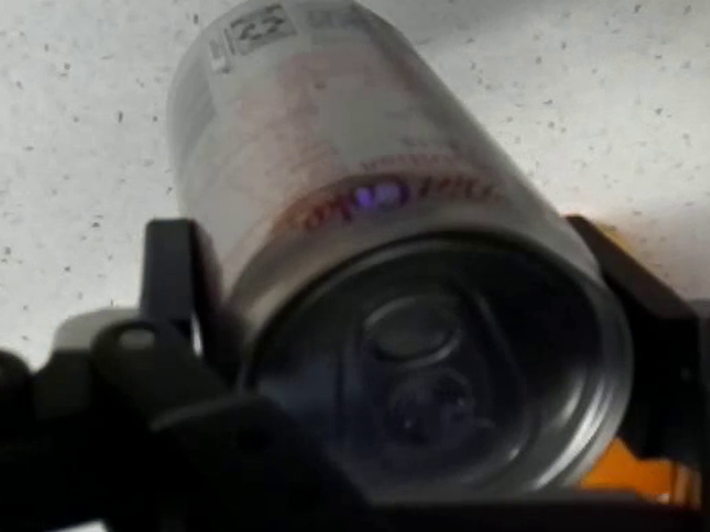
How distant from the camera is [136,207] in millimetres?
323

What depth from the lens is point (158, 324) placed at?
12.3 centimetres

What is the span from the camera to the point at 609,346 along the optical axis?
0.471ft

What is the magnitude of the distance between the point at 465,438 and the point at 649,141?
234mm

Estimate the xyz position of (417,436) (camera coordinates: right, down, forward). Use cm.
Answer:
(0.8, 2.4, 14.9)

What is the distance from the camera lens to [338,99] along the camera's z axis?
0.158 m

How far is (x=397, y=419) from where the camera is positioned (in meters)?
0.147

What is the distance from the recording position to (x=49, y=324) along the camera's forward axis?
0.348 meters

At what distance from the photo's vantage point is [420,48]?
0.310 metres

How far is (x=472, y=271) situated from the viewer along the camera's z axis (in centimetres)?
13.8

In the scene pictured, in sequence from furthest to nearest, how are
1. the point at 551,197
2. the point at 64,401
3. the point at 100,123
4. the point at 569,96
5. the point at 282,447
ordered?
1. the point at 551,197
2. the point at 569,96
3. the point at 100,123
4. the point at 64,401
5. the point at 282,447

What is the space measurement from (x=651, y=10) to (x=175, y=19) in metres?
0.147

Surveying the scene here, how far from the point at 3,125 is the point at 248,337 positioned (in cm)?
18.9

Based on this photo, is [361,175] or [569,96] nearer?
[361,175]

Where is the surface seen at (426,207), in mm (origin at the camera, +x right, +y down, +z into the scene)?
(9, -8, 135)

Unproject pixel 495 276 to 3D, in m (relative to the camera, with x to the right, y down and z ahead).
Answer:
(0.018, 0.001, 0.138)

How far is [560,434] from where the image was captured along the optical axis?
149mm

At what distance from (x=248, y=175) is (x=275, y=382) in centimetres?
3.3

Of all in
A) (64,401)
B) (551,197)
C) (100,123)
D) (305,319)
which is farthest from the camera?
(551,197)

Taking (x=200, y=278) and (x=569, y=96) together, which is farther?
(x=569, y=96)

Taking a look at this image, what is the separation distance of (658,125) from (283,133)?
0.230 metres
